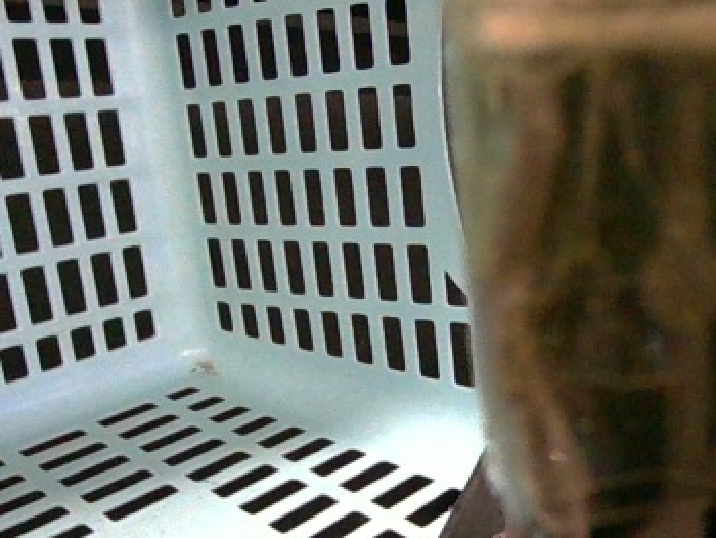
Query: Has the spot at (350, 113) got more than 17 centimeters of space between it and the camera? Answer yes or no.
Result: yes
Query: Is the spot at (103, 78) less than 20 centimeters out from the lens? Answer yes or no.
Result: no
Query: What is the depth value of the spot at (187, 444)? [centimeters] Number only.
Result: 29.5
Query: Give me the direct distance from the spot at (31, 74) to the spot at (221, 238). [centimeters] Number only.
Result: 8.9
Query: Is the spot at (31, 74) less than 19 centimeters away from where the picture was taken? Answer yes or no.
Result: no
Query: Let me know the depth of the spot at (101, 99). [centimeters] Number only.
Result: 33.5
